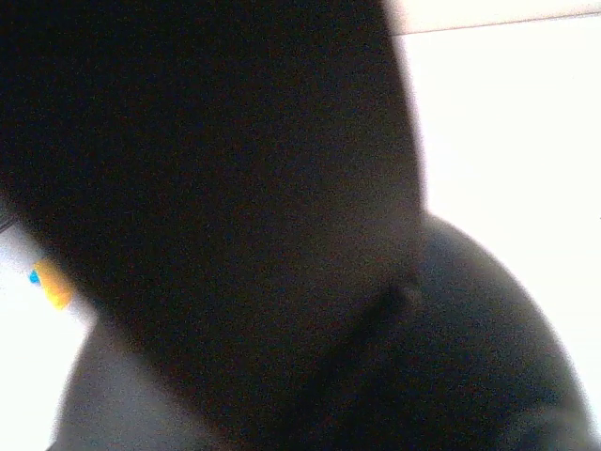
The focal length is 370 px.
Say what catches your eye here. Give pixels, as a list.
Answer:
- yellow scrap (52,285)
- dark brush (236,188)

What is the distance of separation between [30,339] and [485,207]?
0.414 m

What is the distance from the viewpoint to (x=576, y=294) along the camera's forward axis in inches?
9.26

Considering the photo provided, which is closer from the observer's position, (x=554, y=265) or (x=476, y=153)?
(x=554, y=265)

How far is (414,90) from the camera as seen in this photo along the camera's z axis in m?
0.363

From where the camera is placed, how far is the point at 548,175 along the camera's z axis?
0.922ft

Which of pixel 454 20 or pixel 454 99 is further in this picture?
pixel 454 20

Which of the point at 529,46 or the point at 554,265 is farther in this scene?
the point at 529,46

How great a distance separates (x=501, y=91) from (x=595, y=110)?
73 millimetres

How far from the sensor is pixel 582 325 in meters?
0.226

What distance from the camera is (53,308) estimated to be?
13.76 inches

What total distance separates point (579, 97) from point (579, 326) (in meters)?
0.200

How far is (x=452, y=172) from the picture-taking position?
305 mm

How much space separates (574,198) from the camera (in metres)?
0.267

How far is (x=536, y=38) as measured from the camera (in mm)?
353

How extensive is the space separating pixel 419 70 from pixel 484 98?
7.4cm

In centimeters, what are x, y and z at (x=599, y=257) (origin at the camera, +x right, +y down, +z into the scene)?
(19.9, 2.1, 24.2)

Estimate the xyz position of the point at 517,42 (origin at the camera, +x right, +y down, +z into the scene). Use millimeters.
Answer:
(215, -179, 357)
